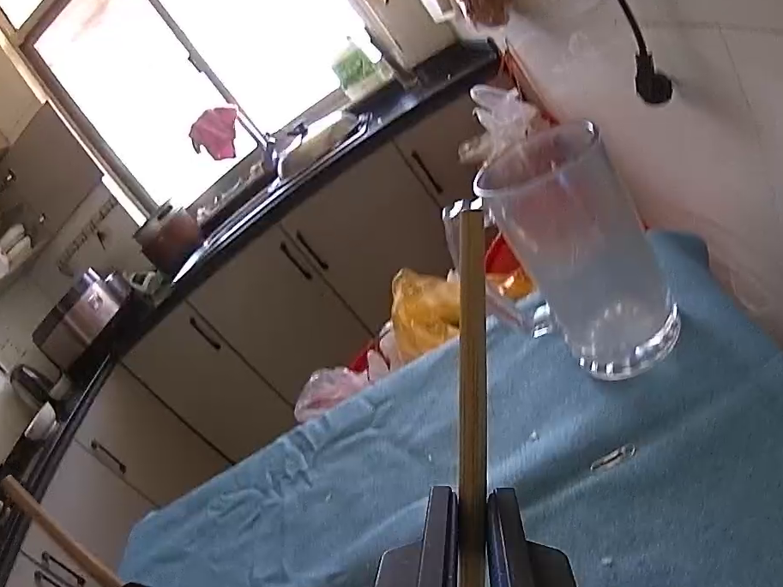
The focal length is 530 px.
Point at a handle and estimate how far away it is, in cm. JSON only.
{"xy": [508, 313], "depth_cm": 37.1}
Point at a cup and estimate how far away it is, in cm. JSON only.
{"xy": [551, 189], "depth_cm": 26.5}
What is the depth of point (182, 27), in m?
1.400
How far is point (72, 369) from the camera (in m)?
1.393
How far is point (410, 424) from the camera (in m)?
0.425
